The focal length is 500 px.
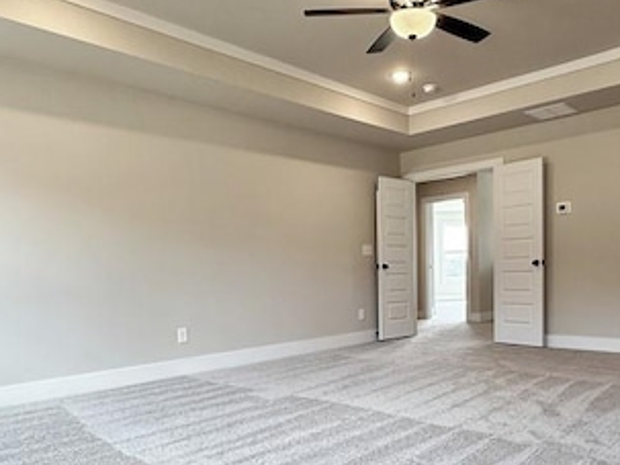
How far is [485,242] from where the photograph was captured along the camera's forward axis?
8.37 meters

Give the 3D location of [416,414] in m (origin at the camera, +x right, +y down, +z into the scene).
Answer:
(0.70, 1.19, 3.07)

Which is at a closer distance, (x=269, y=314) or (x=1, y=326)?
(x=1, y=326)

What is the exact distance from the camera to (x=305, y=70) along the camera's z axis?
5.02m

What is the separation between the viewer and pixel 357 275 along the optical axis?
6356 mm

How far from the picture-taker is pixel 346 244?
6274 mm

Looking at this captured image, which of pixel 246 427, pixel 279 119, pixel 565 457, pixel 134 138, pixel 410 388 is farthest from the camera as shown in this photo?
pixel 279 119

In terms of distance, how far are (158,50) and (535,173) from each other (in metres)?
4.10

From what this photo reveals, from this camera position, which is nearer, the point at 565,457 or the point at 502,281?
the point at 565,457

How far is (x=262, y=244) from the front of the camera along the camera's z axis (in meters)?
5.44

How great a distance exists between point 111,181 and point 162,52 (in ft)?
3.72

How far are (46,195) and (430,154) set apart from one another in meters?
4.57

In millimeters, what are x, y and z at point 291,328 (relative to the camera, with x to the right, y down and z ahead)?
(-177, 1123, 5601)

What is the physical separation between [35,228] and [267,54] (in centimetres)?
237

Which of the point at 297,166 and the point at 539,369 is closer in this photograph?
the point at 539,369

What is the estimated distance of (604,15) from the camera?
3892 millimetres

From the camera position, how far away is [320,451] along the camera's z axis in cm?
251

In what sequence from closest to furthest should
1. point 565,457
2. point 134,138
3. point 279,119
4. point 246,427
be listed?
point 565,457
point 246,427
point 134,138
point 279,119

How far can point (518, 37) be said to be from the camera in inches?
167

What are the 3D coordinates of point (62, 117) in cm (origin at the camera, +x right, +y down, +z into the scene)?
(-192, -85, 431)

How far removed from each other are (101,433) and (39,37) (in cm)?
265

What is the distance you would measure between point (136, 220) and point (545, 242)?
4365 mm

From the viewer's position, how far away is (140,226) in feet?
15.1
